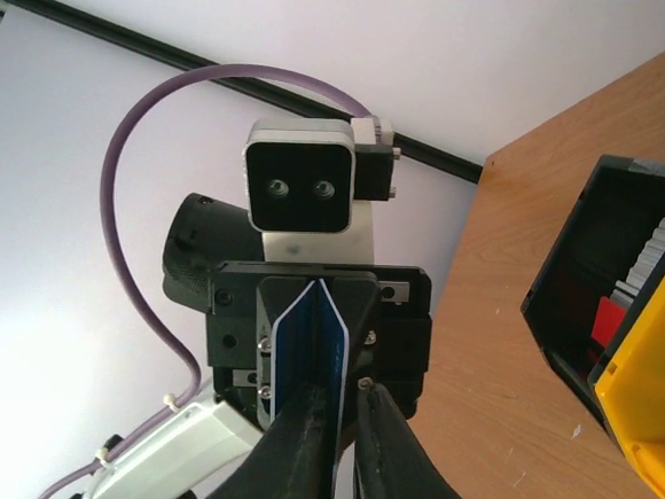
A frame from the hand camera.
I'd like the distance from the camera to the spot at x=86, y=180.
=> The spot at x=86, y=180 sits about 818mm away.
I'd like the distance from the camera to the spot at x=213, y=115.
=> The spot at x=213, y=115 sits about 848mm away.
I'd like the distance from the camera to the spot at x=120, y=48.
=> The spot at x=120, y=48 sits about 837mm away.
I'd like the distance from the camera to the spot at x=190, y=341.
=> The spot at x=190, y=341 sits about 816mm away.
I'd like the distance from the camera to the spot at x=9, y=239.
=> The spot at x=9, y=239 sits about 797mm away.
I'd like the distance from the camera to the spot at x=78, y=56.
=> The spot at x=78, y=56 sits about 830mm away.
